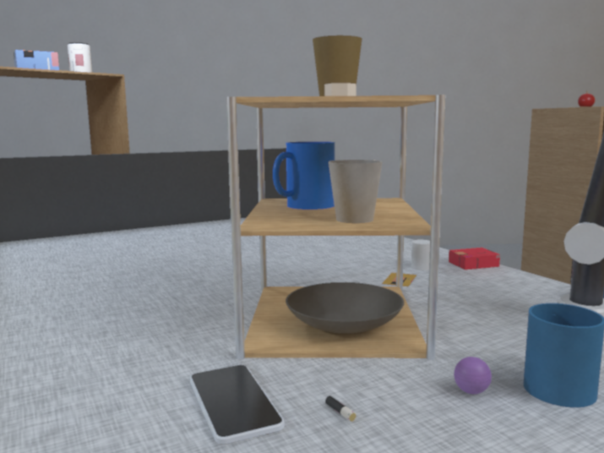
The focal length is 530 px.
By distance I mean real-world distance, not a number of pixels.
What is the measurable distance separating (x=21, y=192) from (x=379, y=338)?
1153 millimetres

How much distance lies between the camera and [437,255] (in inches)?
27.02

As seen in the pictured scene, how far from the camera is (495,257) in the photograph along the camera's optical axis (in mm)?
1154

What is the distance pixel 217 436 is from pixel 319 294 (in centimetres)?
39.2

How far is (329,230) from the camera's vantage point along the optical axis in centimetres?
69.4

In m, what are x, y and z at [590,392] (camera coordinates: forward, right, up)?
(0.591, 0.325, -0.187)

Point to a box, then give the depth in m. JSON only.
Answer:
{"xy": [474, 258], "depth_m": 1.140}

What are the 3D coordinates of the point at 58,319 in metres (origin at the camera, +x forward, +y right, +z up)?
(0.882, -0.402, -0.154)

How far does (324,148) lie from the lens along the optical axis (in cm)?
84.7

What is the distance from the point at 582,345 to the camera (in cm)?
57.6

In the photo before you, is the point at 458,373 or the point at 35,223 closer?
the point at 458,373

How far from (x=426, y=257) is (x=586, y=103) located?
1326 mm

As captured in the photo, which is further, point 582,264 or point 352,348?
point 582,264

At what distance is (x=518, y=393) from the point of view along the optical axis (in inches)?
24.57

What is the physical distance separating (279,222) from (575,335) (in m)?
0.396

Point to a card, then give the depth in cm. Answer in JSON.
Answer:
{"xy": [406, 279], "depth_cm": 107.7}

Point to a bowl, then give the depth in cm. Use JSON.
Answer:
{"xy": [345, 306], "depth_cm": 88.7}

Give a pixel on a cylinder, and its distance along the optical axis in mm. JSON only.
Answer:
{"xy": [420, 254], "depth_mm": 1136}

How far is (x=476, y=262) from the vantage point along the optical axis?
3.752 ft

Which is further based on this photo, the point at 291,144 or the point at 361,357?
the point at 291,144

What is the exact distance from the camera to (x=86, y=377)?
681 mm
